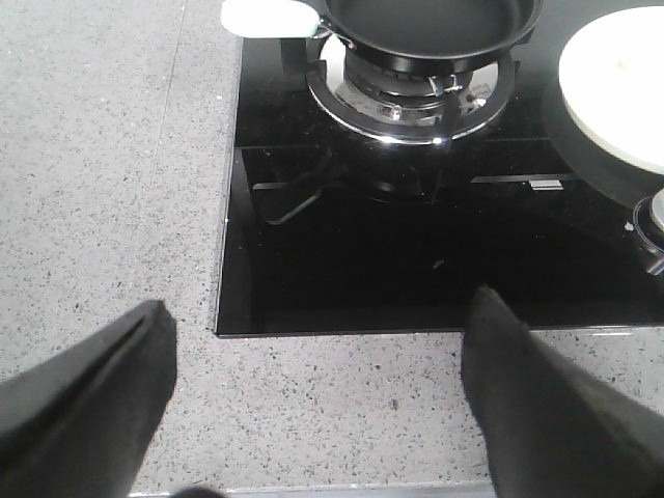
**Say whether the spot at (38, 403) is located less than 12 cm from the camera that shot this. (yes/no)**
yes

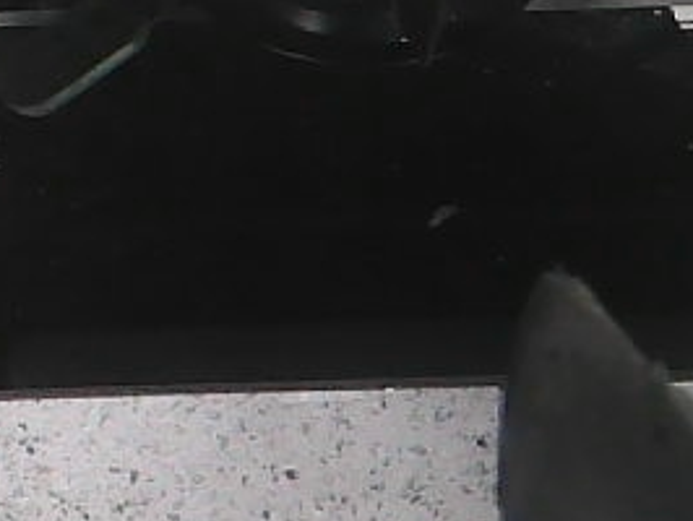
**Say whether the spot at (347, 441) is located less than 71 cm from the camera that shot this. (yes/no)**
yes

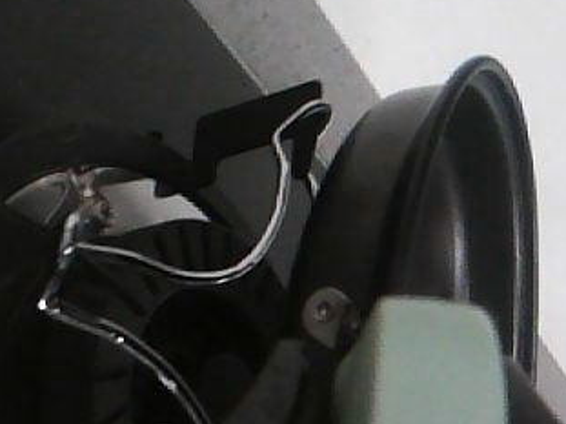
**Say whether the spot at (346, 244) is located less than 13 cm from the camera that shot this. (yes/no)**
no

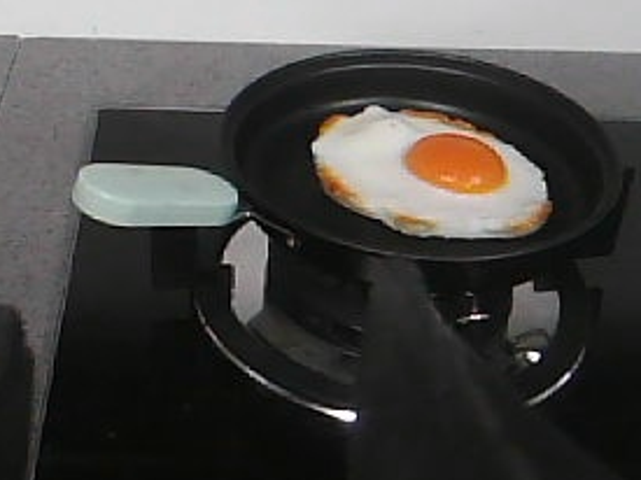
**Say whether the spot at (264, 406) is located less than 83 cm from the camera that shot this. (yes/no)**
yes

